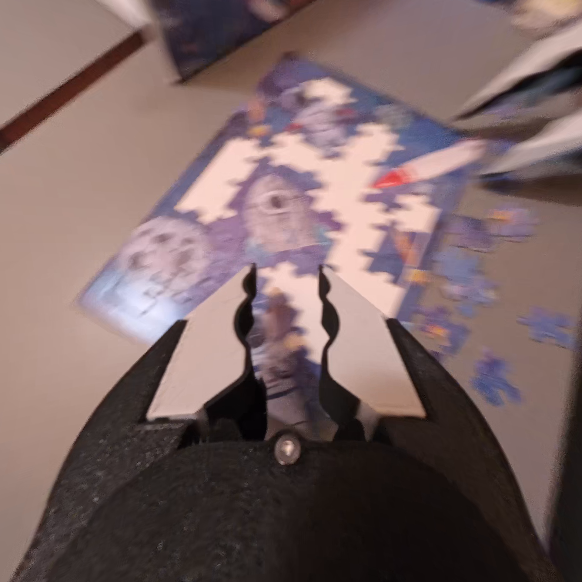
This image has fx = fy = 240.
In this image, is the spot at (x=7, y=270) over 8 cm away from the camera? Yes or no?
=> yes
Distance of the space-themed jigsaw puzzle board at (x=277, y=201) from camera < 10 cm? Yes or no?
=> no
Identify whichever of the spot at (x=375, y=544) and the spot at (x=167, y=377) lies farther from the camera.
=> the spot at (x=167, y=377)
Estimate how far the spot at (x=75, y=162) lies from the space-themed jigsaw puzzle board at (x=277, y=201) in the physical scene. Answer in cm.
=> 16.3 cm
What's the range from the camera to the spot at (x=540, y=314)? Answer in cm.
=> 19.3 cm
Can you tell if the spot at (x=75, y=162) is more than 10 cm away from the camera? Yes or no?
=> yes
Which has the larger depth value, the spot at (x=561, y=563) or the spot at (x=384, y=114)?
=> the spot at (x=384, y=114)
